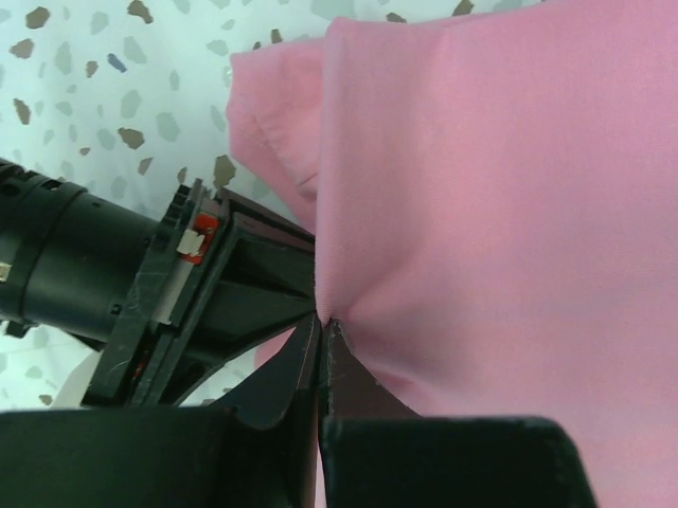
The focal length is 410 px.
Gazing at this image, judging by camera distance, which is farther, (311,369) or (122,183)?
(122,183)

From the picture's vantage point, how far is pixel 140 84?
24.9 cm

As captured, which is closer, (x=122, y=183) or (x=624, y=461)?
(x=624, y=461)

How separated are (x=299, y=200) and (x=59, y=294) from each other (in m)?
0.114

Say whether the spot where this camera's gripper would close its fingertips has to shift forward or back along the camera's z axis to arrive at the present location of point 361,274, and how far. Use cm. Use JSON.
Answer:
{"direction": "forward", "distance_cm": 2.5}

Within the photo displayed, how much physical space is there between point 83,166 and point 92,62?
6.5 centimetres

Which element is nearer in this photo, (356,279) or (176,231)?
(176,231)

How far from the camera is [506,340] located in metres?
0.180

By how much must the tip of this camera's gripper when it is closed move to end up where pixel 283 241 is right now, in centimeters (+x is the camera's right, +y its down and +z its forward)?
(-1.8, -3.1, 2.5)

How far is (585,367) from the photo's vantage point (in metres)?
0.174

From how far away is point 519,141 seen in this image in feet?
0.575

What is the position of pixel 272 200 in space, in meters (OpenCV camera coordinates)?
(-0.041, -0.032, 0.232)

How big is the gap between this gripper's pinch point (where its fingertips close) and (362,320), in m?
0.030

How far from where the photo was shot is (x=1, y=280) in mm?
144

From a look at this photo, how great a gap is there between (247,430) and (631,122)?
18.9 cm

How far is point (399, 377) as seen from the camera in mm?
179

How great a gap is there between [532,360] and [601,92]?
4.51 inches

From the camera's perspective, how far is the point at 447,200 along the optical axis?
18.3 cm

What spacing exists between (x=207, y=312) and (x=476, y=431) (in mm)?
156

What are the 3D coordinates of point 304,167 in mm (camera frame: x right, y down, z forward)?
(-21, -45, 208)

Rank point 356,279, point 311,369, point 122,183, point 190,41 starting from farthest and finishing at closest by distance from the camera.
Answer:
point 122,183 > point 190,41 > point 356,279 > point 311,369

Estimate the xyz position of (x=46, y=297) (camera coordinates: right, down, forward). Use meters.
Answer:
(-0.111, 0.015, 0.150)

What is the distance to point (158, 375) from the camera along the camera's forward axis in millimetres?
156

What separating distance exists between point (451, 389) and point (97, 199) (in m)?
0.171

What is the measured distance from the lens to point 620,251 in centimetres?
16.8

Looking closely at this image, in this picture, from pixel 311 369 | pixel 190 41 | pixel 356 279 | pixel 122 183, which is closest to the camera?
pixel 311 369

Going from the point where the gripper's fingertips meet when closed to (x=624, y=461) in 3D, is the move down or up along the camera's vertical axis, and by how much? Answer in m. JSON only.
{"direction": "down", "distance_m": 0.062}
